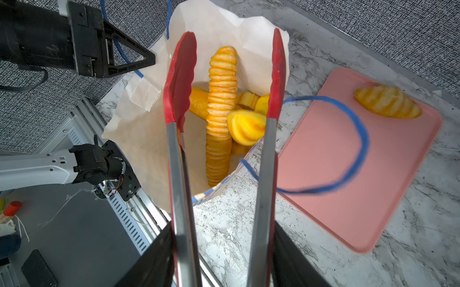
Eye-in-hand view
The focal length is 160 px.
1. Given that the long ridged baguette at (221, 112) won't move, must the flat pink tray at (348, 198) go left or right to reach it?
left
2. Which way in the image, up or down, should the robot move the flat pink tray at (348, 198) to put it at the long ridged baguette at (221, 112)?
up
